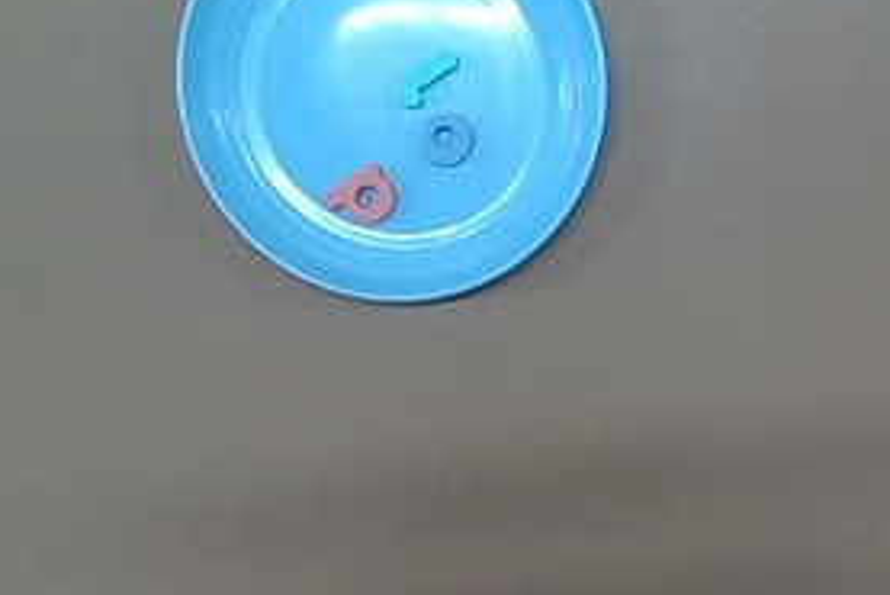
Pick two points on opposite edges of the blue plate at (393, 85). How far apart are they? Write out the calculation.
Actual span ≈ 19.7 cm
Edge pixels: (178, 83), (605, 83)
Span in pixels = 605 - 178 = 427 px
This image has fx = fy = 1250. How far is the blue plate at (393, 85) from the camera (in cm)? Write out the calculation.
Distance from the camera = focal length · actual span / span in pixels = 1250 · 19.7 / 427 = 57.7 cm
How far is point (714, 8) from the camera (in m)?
0.593
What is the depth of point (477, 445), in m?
0.631
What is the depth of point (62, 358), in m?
0.617
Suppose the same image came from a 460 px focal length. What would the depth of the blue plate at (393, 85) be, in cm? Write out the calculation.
Distance from the camera = focal length · actual span / span in pixels = 460 · 19.7 / 427 = 21.2 cm
